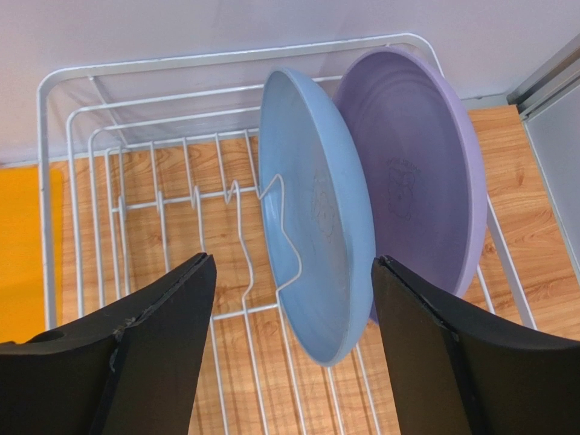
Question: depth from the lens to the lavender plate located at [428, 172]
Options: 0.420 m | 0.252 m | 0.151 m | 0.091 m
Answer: 0.252 m

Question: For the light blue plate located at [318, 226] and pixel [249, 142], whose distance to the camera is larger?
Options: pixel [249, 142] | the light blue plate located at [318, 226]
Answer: pixel [249, 142]

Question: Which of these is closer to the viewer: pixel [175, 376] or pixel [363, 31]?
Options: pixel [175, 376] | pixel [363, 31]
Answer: pixel [175, 376]

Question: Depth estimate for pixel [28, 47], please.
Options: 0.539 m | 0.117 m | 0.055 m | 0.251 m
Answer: 0.251 m

